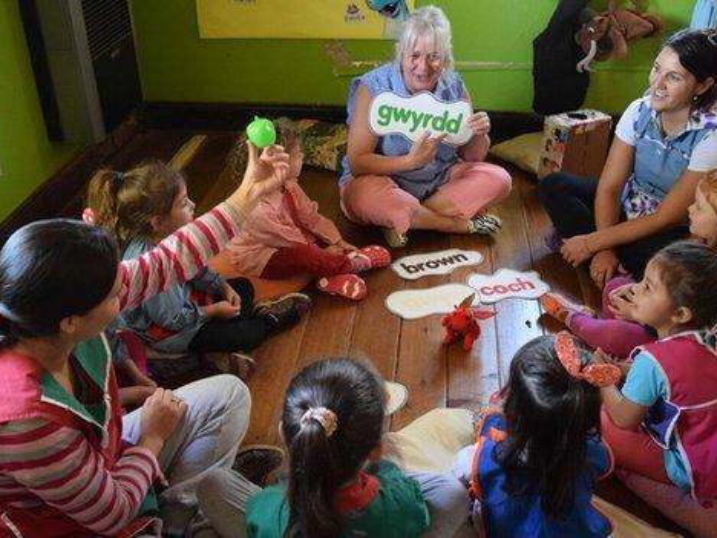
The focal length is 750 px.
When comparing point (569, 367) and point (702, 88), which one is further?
point (702, 88)

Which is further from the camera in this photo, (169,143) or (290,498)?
(169,143)

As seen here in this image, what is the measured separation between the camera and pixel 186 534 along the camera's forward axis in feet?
4.48

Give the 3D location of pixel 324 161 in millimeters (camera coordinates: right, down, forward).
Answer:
(-139, -431, 3019)

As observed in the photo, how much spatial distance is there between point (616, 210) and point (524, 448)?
128 centimetres

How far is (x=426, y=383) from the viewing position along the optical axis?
6.23 ft

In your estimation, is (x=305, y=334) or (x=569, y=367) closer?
(x=569, y=367)

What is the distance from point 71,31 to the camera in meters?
2.54

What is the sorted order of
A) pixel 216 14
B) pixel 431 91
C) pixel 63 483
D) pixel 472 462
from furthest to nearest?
pixel 216 14, pixel 431 91, pixel 472 462, pixel 63 483

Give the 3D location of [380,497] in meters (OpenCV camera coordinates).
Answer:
(0.03, 0.35, 1.15)

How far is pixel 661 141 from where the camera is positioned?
216 cm

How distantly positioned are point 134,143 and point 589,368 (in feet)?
8.47

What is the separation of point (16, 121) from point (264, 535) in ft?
6.23

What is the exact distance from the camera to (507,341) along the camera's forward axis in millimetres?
2054

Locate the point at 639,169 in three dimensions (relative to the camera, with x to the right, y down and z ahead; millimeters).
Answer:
(838, -297, 2262)

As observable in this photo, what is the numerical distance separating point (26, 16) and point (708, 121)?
2159 mm

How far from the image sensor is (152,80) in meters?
3.31

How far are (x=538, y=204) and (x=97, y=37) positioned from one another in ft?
5.75

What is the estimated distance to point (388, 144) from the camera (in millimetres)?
2485

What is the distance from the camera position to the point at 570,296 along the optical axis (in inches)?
89.0

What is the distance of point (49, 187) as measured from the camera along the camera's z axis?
2.64m

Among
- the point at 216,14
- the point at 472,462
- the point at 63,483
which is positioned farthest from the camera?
the point at 216,14

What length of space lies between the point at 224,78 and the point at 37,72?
2.84 ft
